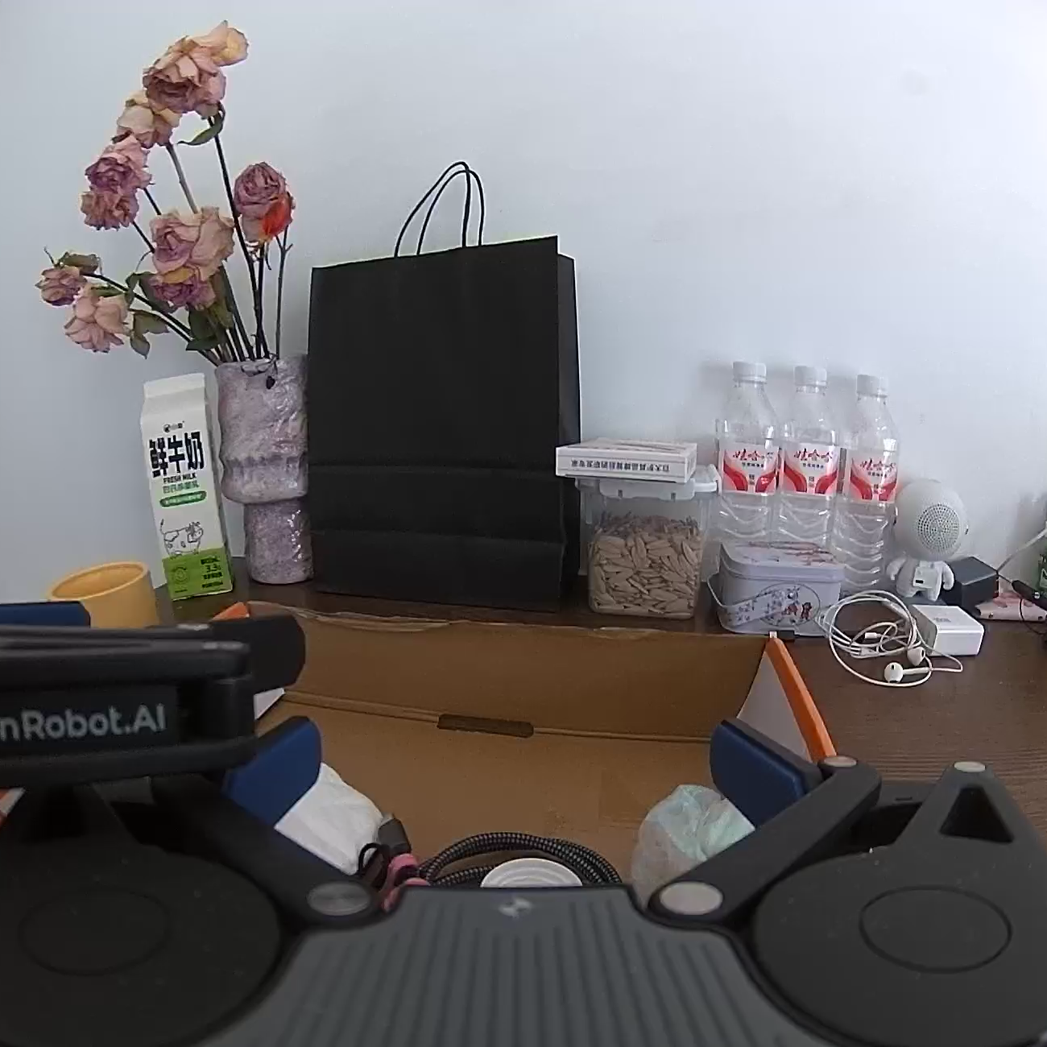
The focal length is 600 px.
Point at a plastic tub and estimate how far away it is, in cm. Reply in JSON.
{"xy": [647, 528], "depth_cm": 49.1}
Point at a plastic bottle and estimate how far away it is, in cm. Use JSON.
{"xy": [862, 521], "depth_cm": 50.9}
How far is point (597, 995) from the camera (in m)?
0.042
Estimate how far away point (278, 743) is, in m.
0.106
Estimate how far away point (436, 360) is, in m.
0.501
